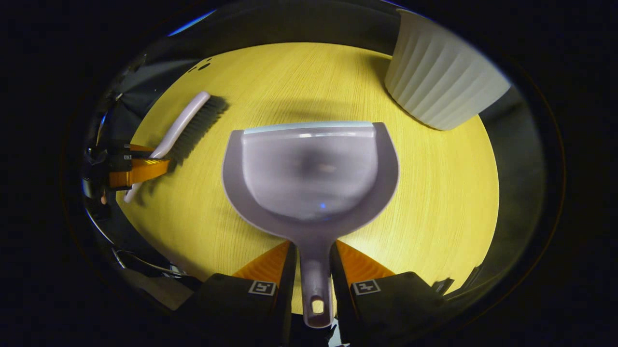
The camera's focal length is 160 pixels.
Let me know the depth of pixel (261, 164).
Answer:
175 millimetres
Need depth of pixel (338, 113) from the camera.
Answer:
202 millimetres
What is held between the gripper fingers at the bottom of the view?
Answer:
The handle of a dustpan.
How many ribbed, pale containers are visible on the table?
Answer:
There is one ribbed, pale container.
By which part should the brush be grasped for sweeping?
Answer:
By its handle.
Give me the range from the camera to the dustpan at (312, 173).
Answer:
172 millimetres
